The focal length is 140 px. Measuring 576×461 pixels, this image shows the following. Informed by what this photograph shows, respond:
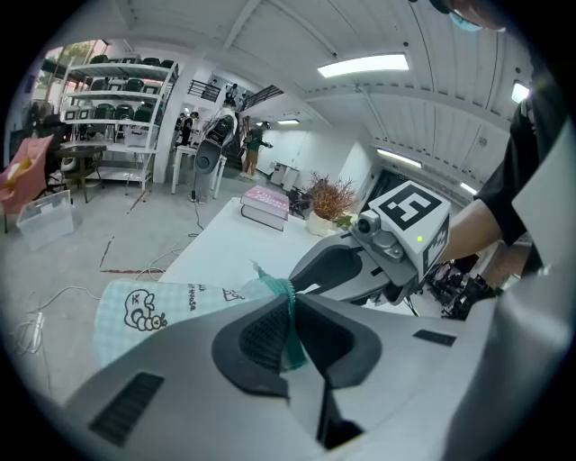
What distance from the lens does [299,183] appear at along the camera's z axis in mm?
3947

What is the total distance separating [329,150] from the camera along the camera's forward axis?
127.13 inches

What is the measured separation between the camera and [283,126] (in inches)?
172.08

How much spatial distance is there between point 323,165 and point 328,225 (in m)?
3.392

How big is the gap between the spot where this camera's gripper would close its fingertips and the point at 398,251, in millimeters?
109

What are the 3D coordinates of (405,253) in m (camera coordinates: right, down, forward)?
(0.122, 0.025, 0.115)

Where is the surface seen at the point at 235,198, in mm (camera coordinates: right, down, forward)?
(-236, -139, 570)

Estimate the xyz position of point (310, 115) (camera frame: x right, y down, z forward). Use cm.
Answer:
(63.2, -339.5, 330.4)

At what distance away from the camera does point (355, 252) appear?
156mm

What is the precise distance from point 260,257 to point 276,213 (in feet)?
0.594

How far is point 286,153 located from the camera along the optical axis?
4282mm

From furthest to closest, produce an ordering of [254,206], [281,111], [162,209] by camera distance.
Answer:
[281,111] > [162,209] > [254,206]

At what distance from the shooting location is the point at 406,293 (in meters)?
0.120

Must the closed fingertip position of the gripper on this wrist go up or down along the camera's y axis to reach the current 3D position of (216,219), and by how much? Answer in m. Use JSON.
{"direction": "up", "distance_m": 0.085}

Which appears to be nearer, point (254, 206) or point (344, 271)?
point (344, 271)

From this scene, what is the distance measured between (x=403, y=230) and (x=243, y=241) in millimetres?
322

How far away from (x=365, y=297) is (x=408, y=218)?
9.2 cm

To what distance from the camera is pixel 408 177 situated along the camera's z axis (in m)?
3.455

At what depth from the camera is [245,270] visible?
0.255m

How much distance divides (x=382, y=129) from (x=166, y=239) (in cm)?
436.4

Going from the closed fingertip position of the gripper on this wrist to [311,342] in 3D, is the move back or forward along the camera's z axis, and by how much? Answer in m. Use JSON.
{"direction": "back", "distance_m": 0.030}

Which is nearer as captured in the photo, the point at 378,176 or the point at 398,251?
the point at 398,251

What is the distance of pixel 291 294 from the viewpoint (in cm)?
10.8

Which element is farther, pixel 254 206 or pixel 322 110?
pixel 322 110

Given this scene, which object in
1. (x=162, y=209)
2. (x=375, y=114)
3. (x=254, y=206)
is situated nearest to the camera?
(x=254, y=206)

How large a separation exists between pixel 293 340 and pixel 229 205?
1.590ft

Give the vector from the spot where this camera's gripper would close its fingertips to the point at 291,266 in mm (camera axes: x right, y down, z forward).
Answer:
(-2, 38, 215)
